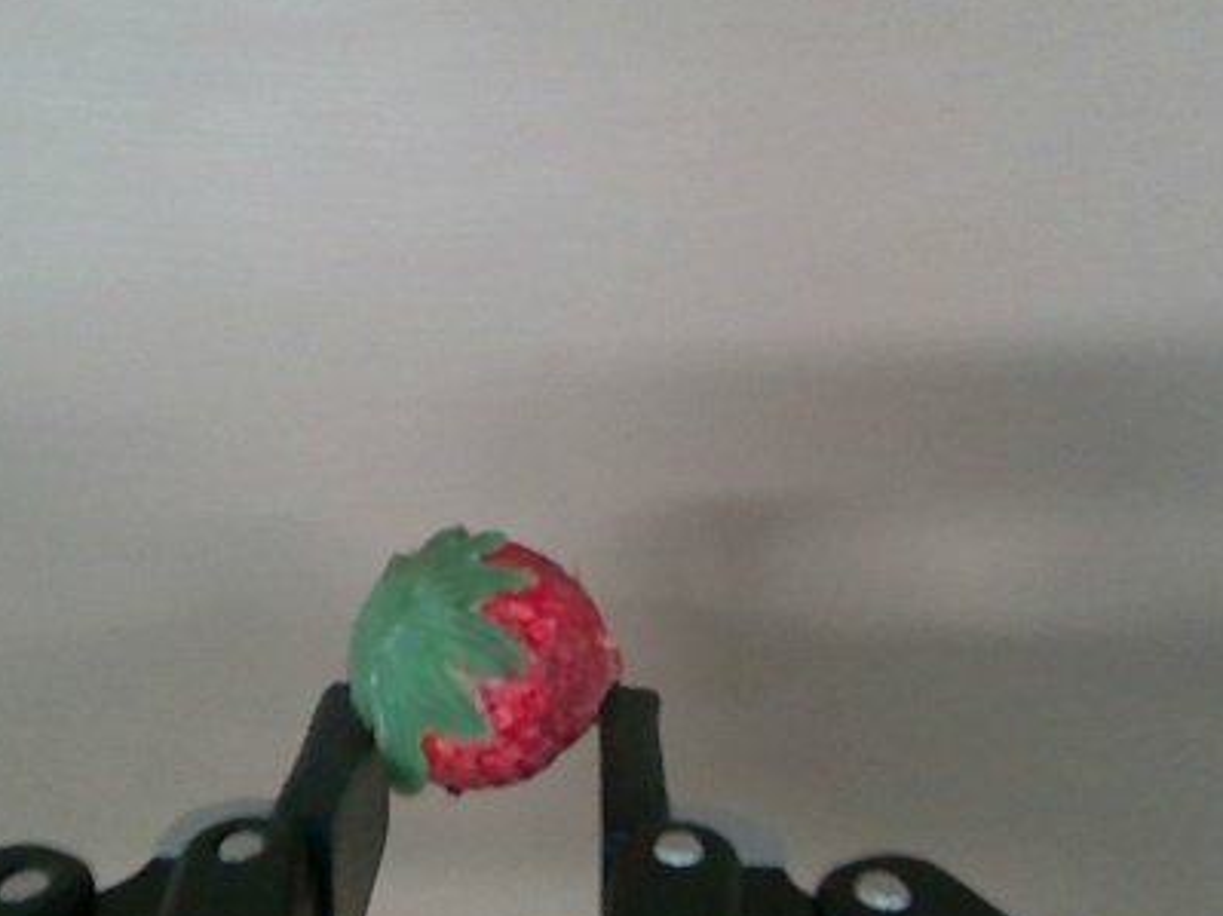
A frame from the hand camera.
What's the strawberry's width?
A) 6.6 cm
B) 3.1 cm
B

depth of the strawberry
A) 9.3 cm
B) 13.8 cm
B

